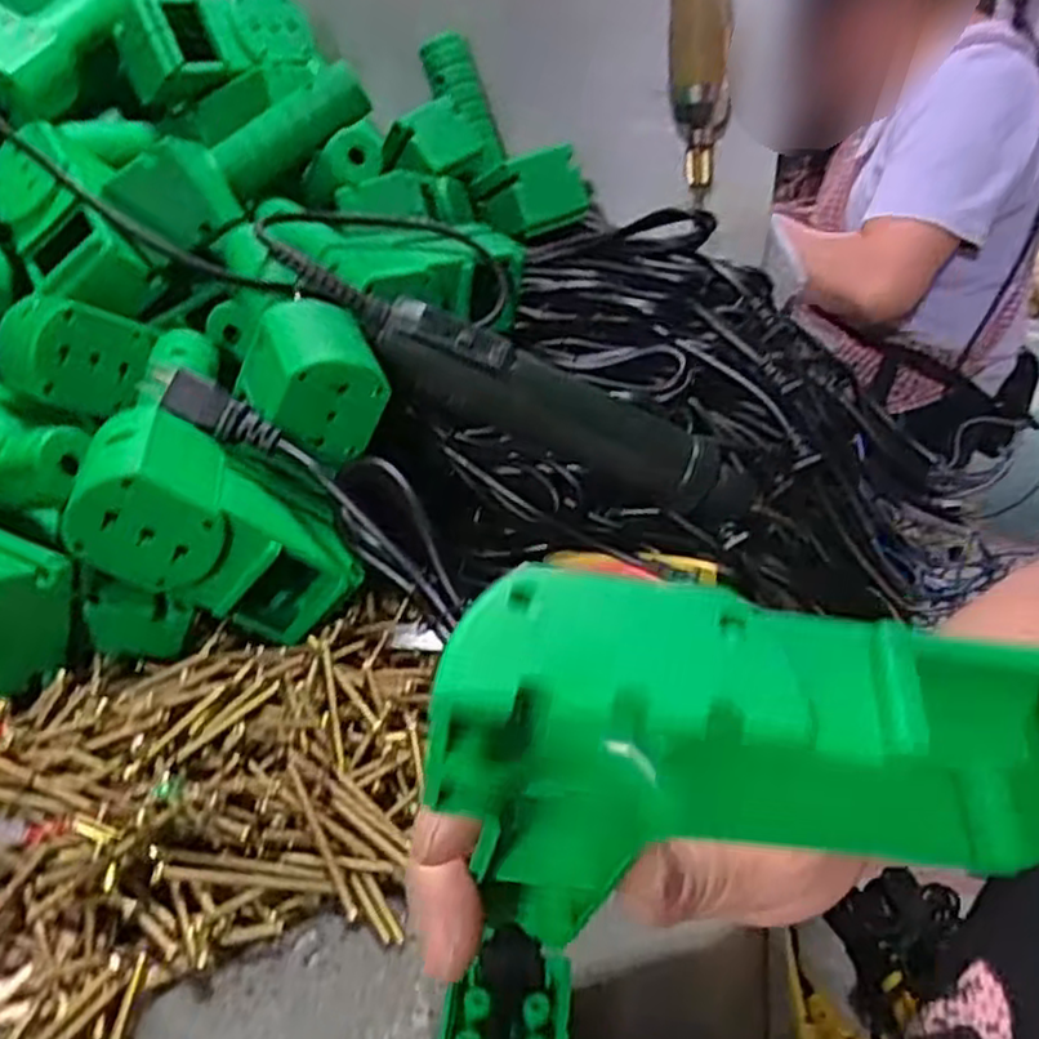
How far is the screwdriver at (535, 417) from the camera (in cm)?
48.2
